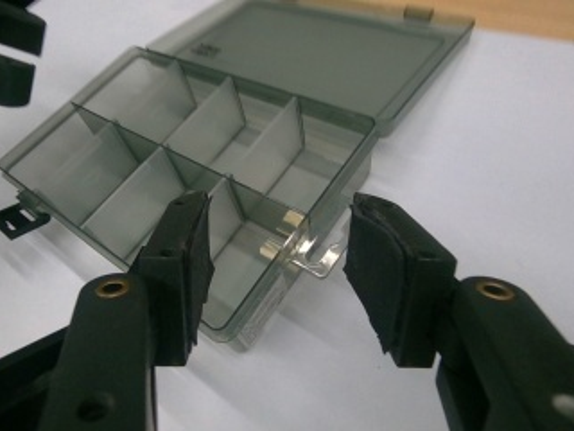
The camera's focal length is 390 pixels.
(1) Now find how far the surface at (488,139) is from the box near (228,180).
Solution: 0.154 m.
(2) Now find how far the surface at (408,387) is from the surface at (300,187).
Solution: 0.119 m.
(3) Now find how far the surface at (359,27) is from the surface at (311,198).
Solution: 0.166 m.
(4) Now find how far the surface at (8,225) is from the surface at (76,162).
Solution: 0.054 m.
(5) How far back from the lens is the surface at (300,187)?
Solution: 0.235 m.
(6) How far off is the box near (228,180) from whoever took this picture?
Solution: 0.195 m.
